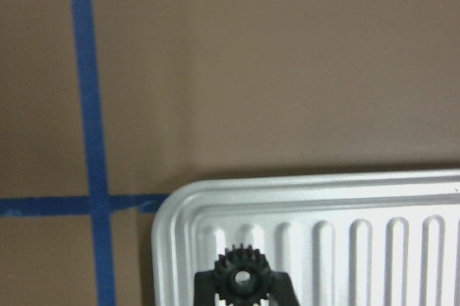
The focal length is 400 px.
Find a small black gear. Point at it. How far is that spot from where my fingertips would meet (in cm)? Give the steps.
Where the fingertips would meet: pixel (241, 298), depth ≈ 16.0 cm
Small black gear: pixel (243, 277), depth ≈ 14.8 cm
Forward = object depth - fingertip depth = 14.8 - 16.0 = -1.2 cm
Right of the fingertips ≈ 0.0 cm
Down from the fingertips ≈ -1.2 cm
Total distance = √(forward² + right² + down²) = √((-1.2)² + 0.0² + (-1.2)²) = 1.7 cm
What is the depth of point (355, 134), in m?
0.206
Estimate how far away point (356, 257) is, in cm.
21.1
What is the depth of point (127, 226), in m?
0.206
